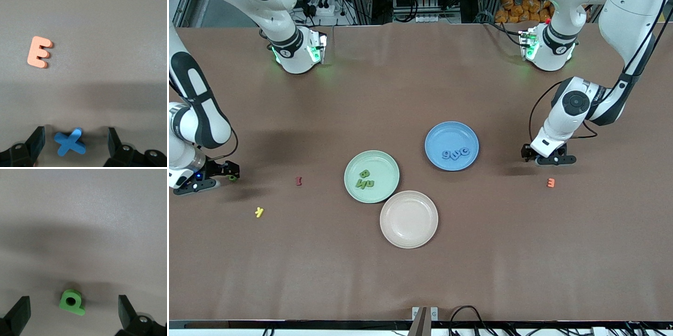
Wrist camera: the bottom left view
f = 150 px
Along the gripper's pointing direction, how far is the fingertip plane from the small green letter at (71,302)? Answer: Still 1.4cm.
